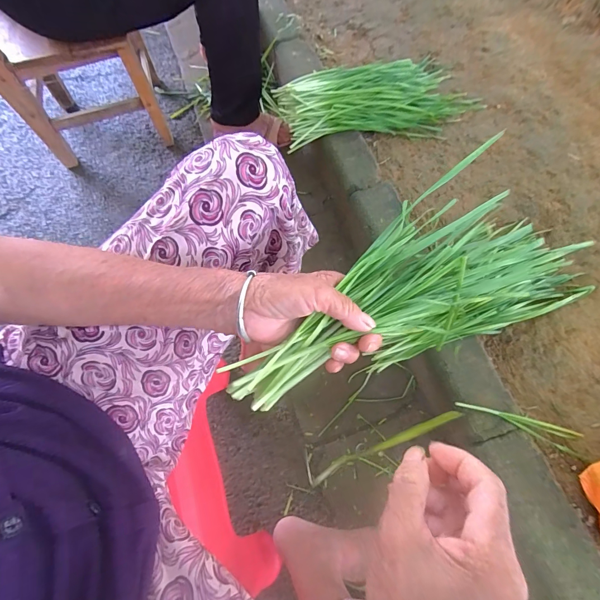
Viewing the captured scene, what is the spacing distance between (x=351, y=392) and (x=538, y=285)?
39.6 centimetres

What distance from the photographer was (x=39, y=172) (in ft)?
2.973

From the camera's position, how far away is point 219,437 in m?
0.673

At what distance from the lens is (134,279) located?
0.269 metres

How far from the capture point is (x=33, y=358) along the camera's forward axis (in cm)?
29.7

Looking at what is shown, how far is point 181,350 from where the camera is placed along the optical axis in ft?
1.125

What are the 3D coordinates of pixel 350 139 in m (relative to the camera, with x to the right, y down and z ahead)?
(0.109, -0.348, 0.740)

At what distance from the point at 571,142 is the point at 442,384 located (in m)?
0.617

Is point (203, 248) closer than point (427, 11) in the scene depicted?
Yes

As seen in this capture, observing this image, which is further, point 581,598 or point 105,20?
point 105,20

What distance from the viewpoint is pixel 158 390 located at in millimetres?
336

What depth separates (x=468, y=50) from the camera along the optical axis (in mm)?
855

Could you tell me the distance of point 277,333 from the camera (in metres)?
0.285

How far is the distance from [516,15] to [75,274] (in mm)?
1203

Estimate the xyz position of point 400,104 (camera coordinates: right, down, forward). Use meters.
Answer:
(0.225, -0.439, 0.764)

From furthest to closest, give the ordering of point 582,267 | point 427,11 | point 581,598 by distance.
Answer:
1. point 427,11
2. point 582,267
3. point 581,598

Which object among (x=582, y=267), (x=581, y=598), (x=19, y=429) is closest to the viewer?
(x=19, y=429)

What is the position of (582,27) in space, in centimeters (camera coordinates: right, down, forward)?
(70.3, -67.8, 84.6)

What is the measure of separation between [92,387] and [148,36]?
1.188m

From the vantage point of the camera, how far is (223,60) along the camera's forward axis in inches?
30.14

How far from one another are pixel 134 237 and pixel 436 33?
0.975 metres

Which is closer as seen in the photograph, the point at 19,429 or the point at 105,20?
the point at 19,429

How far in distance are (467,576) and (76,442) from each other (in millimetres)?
283
